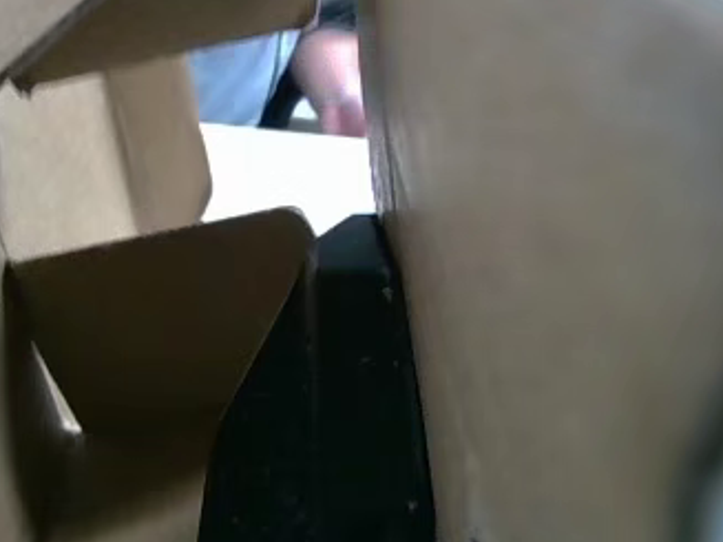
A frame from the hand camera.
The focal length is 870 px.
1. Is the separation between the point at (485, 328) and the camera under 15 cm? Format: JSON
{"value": true}
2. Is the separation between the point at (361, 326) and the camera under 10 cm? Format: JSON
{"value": true}
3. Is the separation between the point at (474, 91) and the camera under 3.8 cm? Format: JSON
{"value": false}
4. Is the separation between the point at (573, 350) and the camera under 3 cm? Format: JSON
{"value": false}
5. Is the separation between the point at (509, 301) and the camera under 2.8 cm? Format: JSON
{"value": false}
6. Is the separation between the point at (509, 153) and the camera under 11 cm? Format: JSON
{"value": true}
